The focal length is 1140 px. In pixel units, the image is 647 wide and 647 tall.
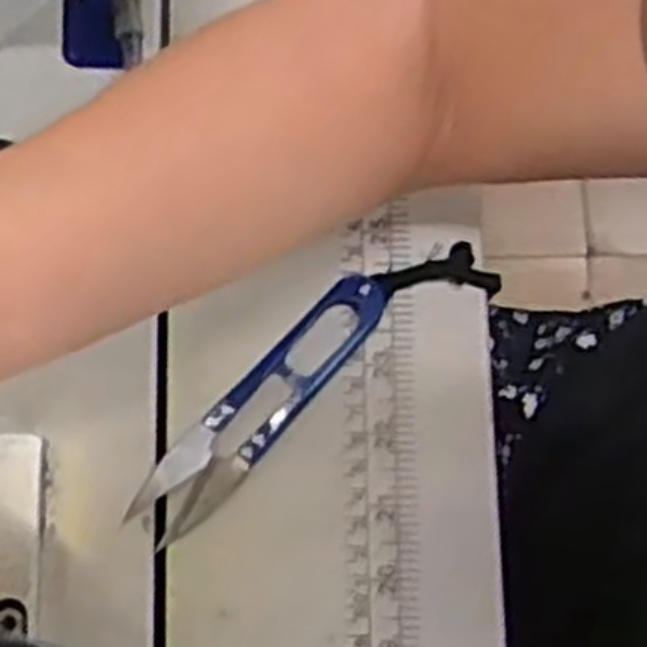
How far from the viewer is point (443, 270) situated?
0.417 m

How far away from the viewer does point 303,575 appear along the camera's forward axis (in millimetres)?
396

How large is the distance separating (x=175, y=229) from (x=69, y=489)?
5.22 inches

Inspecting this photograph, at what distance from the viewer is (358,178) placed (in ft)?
1.114

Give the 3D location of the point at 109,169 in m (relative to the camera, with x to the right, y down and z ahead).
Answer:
(-0.055, -0.039, 0.294)

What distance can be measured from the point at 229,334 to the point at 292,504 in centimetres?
6.8

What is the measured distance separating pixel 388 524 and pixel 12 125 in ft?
0.686

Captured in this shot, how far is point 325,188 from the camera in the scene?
0.335 meters

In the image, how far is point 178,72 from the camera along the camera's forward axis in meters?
0.317

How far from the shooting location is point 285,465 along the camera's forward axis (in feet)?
1.328

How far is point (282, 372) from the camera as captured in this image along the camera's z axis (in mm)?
411

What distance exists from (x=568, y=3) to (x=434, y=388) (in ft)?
0.482

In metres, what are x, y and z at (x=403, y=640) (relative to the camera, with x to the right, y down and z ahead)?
(0.028, 0.109, 0.387)

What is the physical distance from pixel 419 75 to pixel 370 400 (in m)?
0.129

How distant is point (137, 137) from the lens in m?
0.301

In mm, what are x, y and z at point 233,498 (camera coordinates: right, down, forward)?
(-32, 63, 403)

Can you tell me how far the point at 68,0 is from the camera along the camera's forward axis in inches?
18.17
